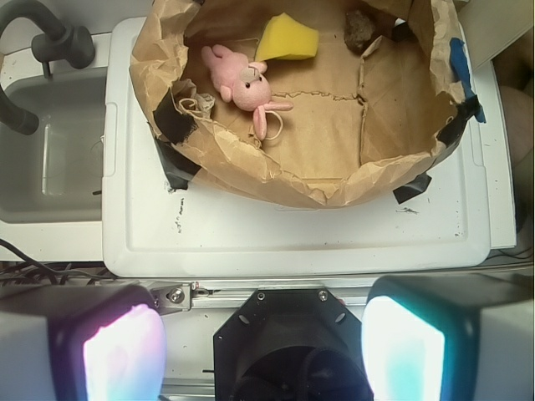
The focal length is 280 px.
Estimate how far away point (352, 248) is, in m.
0.275
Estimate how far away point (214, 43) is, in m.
0.297
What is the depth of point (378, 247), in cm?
27.5
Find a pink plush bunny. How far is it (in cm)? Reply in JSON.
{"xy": [238, 79], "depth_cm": 25.4}
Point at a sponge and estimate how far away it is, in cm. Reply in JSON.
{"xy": [287, 39], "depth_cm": 26.2}
